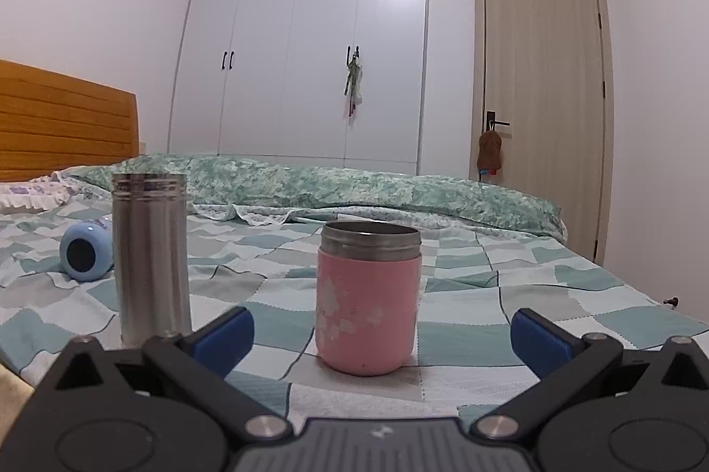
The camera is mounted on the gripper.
To fit around the pink jar, the fingers should spread 0.080 meters.
Along the camera's viewing axis, the tall steel flask is 0.251 meters out.
The pink jar is at a depth of 0.279 meters.
As the crow flies, the pink jar @ column 367, row 302 to the tall steel flask @ column 151, row 259 is 0.163 meters.
